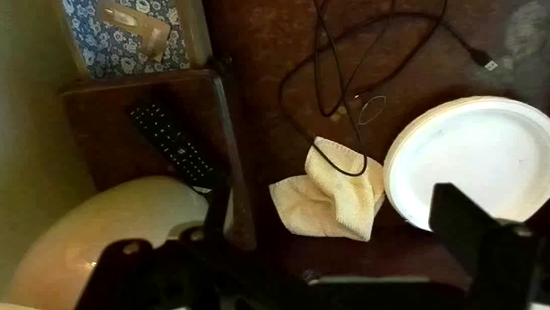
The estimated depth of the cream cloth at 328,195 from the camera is 660 mm.
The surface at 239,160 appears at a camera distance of 530 mm.
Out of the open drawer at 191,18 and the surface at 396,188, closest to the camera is the open drawer at 191,18.
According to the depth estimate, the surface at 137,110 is 468 mm from the camera.
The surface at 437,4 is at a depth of 514 mm.
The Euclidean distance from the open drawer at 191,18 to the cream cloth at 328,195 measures 370 mm.
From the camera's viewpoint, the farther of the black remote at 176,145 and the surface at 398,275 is the surface at 398,275.
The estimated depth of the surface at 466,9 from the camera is 515 mm.
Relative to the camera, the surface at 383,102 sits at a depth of 590 mm.
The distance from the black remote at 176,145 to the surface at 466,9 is 436 mm.
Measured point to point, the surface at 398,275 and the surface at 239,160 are 360 mm apart.
